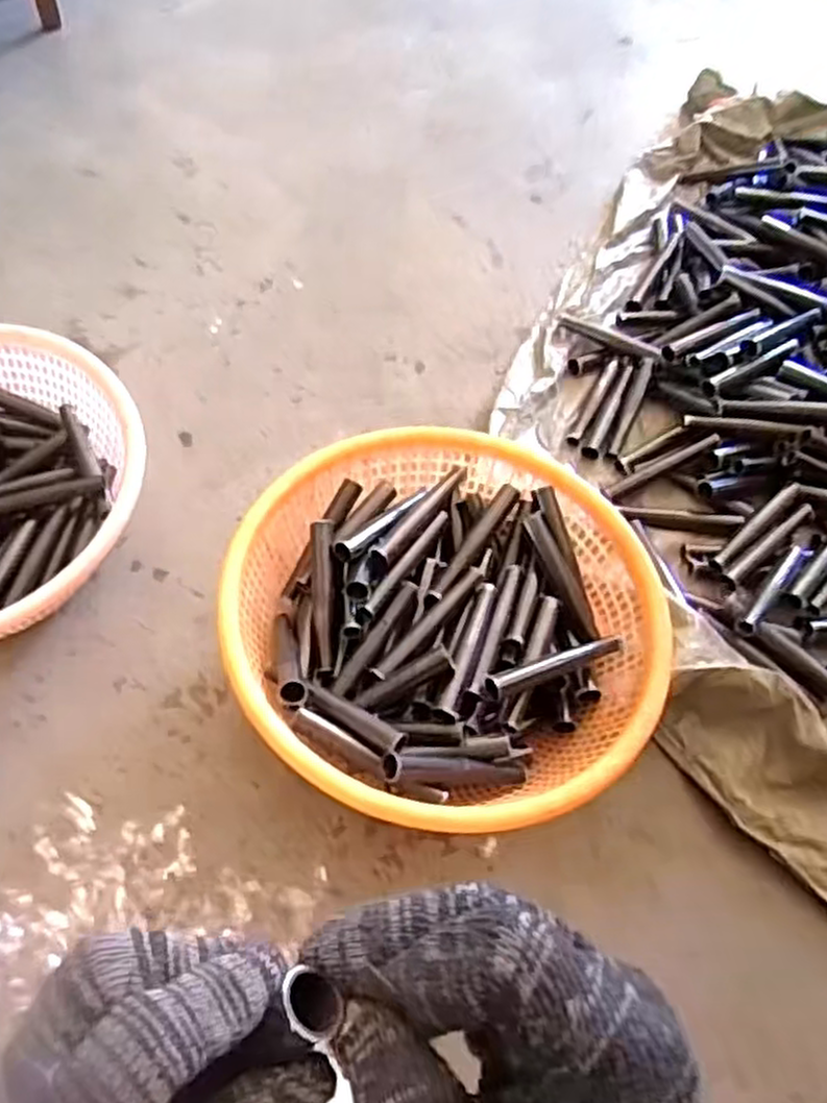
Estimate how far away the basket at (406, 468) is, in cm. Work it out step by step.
Edge pixels: (216, 630), (673, 630)
Actual span ≈ 45.5 cm
Span in the image = 673 - 216 = 457 px
Focal length ≈ 790 px
Distance = focal length × actual span / span in the image = 790 × 45.5 / 457 = 78.7 cm
